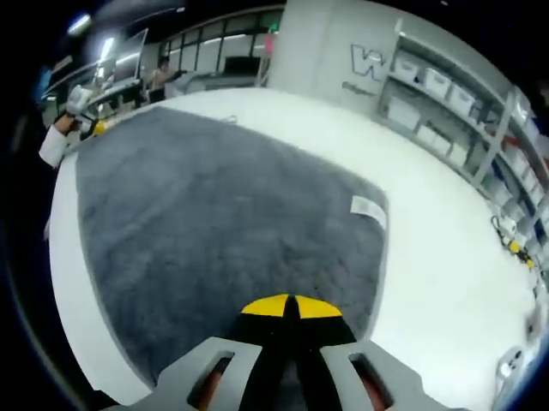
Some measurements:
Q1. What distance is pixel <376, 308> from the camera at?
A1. around 0.116 m

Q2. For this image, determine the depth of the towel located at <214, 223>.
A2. around 0.147 m

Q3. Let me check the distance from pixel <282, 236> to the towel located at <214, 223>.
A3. around 0.060 m

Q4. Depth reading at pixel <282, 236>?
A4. around 0.151 m

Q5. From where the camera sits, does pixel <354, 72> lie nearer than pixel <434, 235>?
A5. no

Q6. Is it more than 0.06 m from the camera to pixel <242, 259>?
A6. yes

